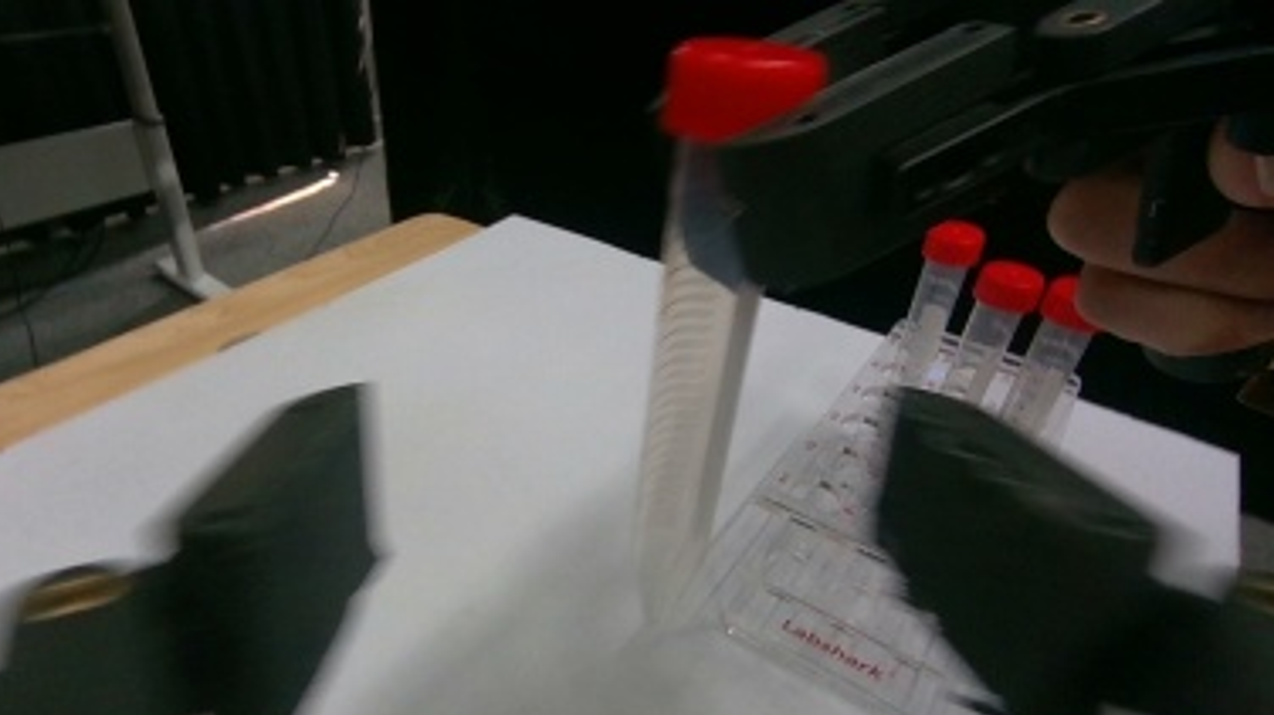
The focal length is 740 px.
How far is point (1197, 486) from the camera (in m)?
0.372
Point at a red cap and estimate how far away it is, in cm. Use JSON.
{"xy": [743, 79], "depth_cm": 10.6}
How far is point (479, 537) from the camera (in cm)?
32.8
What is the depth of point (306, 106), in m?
2.326
